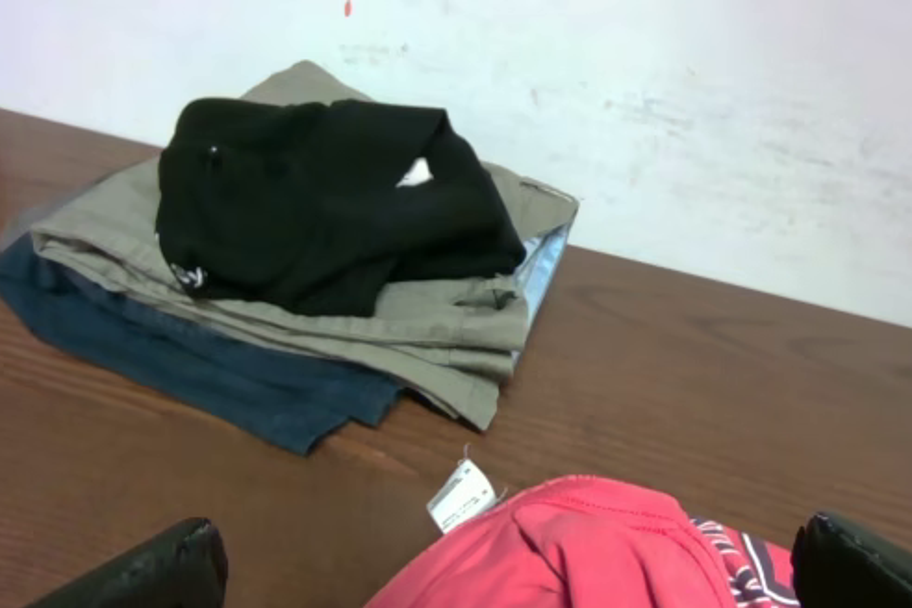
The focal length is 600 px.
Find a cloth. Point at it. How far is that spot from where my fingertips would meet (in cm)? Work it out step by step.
Where the fingertips would meet: at (506, 548), depth ≈ 9.5 cm
Cloth: at (295, 228), depth ≈ 32.9 cm
Ahead = object depth − fingertip depth = 32.9 − 9.5 = 23.4 cm
Right of the fingertips ≈ -11.8 cm
Down from the fingertips ≈ -9.2 cm
Straight-line distance = √(ahead² + right² + down²) = √(23.4² + (-11.8)² + (-9.2)²) = 27.8 cm
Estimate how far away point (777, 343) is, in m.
0.536
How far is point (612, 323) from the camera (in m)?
0.499
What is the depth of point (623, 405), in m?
0.409
